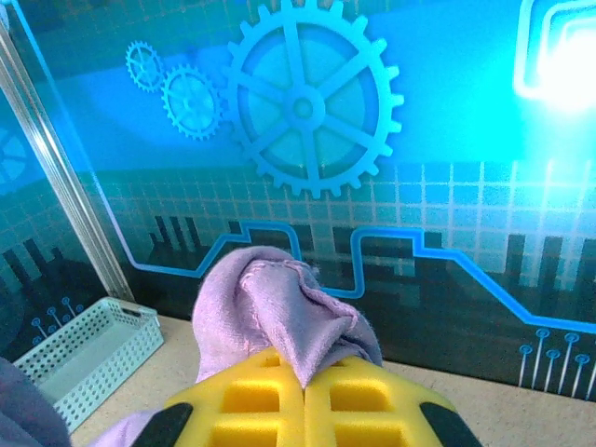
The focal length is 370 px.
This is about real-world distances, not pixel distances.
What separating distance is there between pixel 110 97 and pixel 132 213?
25.6cm

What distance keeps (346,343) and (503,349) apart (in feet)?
2.055

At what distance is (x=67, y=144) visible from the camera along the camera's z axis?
0.789 m

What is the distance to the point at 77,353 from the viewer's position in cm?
86.8

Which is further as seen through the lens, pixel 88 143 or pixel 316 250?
pixel 88 143

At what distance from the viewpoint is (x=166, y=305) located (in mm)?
944

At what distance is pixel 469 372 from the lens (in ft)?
2.109

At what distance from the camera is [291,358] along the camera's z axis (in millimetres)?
75

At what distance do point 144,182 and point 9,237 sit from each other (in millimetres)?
301

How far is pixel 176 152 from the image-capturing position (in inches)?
26.70

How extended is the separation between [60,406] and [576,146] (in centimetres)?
89.3

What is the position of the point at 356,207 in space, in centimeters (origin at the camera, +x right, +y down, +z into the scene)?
(9.0, -3.2, 58.1)

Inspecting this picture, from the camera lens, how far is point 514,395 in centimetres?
60.1

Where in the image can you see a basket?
(88, 349)

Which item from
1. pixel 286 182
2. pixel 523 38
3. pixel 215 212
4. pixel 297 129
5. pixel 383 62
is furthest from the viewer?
pixel 215 212

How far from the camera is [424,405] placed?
0.062 metres

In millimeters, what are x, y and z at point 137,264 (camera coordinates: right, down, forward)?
(-405, 94, 908)

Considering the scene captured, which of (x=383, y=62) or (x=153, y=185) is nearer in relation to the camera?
(x=383, y=62)
